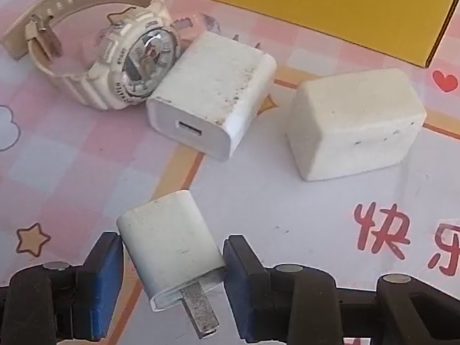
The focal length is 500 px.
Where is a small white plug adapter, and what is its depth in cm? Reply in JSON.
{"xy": [169, 251], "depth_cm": 13.1}
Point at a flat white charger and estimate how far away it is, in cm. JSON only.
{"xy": [212, 96], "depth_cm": 21.7}
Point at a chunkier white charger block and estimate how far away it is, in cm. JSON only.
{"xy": [352, 124], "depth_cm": 18.9}
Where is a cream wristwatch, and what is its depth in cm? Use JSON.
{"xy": [114, 49], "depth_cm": 21.6}
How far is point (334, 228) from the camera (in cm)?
20.4
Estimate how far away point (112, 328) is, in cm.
18.4
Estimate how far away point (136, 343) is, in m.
0.180
